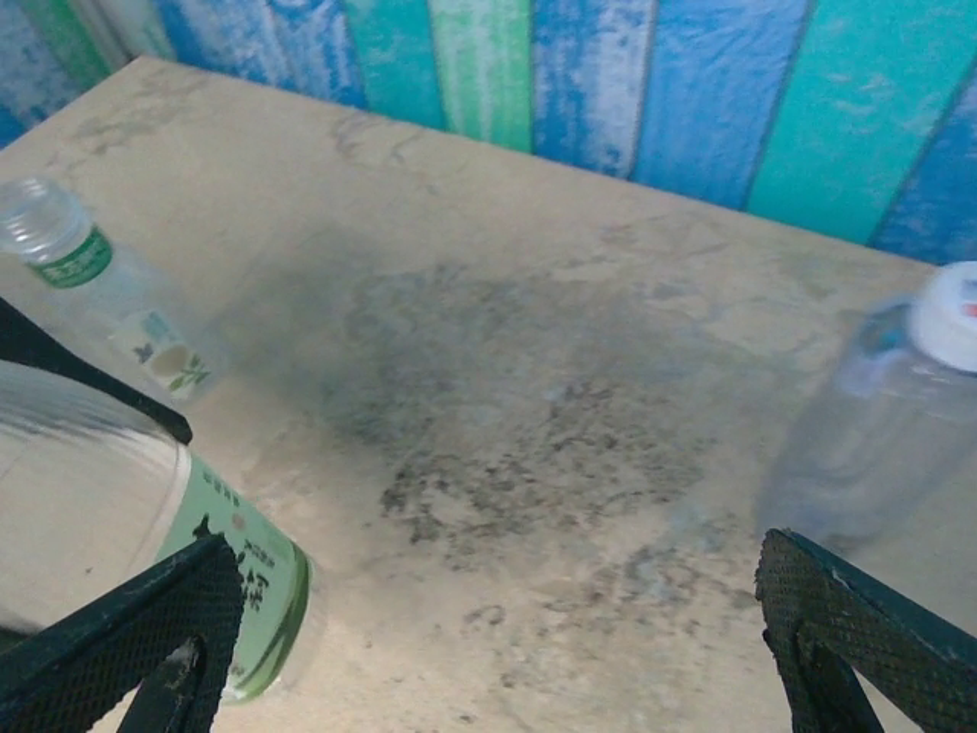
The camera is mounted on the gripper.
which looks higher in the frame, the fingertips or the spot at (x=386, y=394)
the spot at (x=386, y=394)
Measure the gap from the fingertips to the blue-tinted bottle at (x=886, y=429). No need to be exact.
0.18 m
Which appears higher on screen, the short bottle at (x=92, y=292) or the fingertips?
the short bottle at (x=92, y=292)
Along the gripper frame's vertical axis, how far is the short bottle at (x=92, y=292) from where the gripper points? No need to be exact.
0.04 m down
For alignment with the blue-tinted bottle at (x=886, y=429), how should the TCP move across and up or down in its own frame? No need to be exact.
0.14 m right and 0.05 m down
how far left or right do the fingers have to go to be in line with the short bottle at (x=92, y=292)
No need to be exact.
0.22 m left
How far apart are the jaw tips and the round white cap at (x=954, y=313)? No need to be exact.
0.17 m
